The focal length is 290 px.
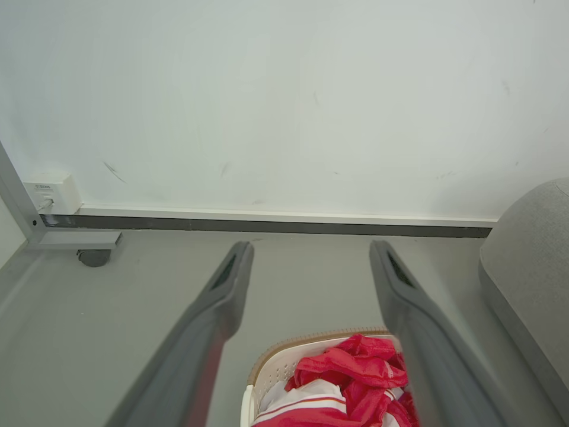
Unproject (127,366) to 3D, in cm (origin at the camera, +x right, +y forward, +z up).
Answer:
(-28.7, 52.6, -27.9)

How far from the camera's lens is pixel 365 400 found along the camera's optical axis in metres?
0.368

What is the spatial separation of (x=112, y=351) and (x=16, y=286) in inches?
12.06

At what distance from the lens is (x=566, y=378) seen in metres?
0.403

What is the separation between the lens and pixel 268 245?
80.1 centimetres

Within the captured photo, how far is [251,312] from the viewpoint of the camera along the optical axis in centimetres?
62.6

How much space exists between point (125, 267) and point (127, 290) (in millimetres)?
76

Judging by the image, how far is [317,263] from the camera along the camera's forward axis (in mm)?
756

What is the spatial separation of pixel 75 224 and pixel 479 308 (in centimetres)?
105.6

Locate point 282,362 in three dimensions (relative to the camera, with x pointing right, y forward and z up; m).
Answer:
(-0.003, 0.417, -0.221)

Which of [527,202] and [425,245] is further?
[425,245]

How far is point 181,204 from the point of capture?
0.790m

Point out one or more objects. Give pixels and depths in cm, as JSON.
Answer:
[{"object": "clothing", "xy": [351, 380], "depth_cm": 40.5}]

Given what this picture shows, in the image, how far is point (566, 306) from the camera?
0.414 m

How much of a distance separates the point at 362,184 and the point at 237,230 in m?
0.370

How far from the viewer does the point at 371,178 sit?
749 millimetres

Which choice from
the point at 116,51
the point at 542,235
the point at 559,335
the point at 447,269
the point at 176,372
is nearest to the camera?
the point at 176,372

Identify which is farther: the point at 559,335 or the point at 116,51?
the point at 116,51
